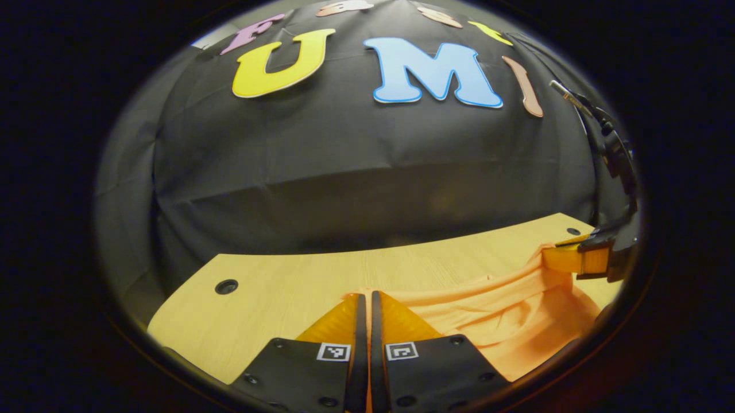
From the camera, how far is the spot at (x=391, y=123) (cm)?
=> ~37.4 centimeters
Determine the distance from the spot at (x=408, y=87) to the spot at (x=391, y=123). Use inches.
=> ~5.3 inches
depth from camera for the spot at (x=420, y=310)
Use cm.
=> ~18.0 centimeters
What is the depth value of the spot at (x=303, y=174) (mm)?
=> ~395 millimeters
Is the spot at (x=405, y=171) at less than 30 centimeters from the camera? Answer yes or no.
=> no
